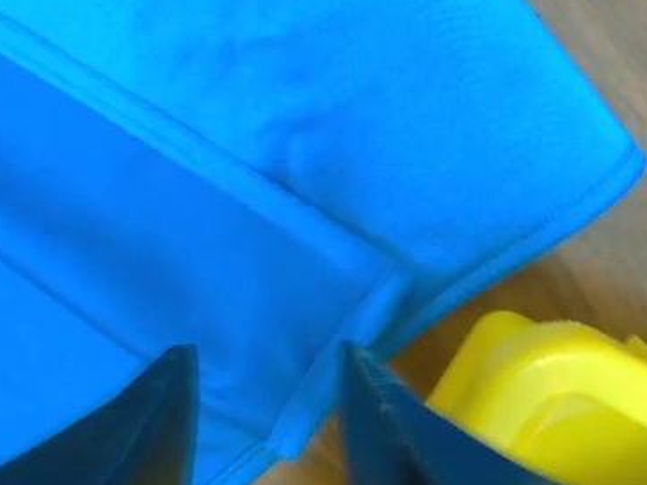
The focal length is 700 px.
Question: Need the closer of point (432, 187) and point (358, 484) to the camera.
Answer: That would be point (358, 484).

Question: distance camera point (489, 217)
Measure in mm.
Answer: It's 198 mm away.

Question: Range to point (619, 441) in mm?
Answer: It's 218 mm away.

